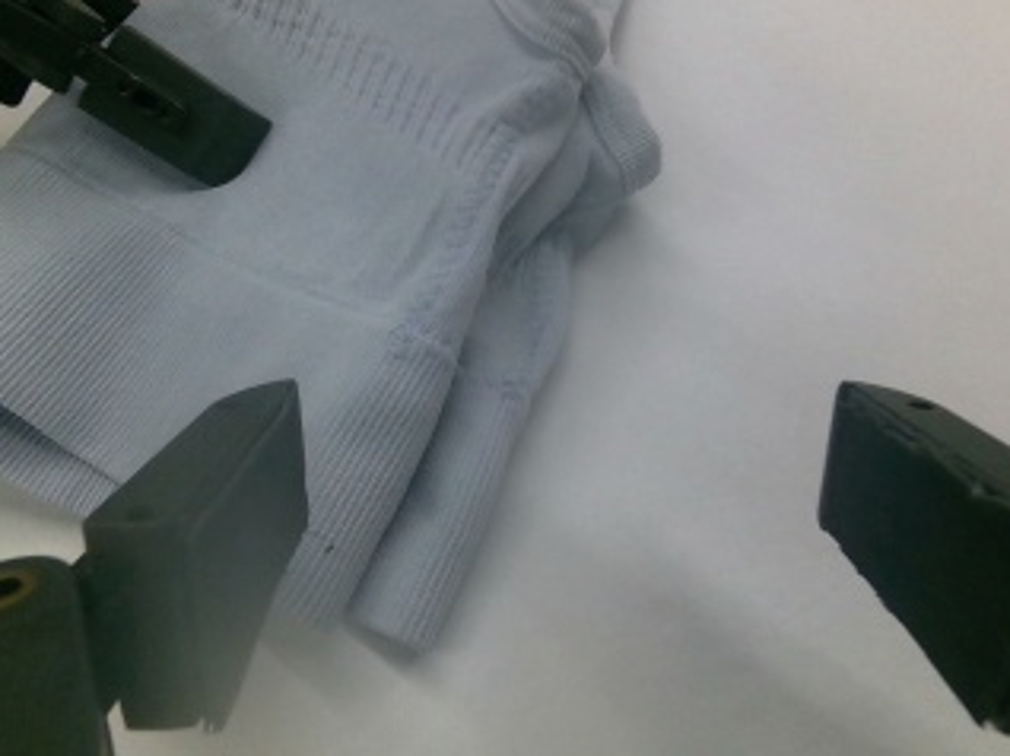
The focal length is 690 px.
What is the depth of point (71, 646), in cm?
5.3
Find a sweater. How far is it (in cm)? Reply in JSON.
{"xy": [274, 281], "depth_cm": 16.0}
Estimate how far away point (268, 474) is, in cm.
8.0
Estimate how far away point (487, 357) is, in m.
0.17
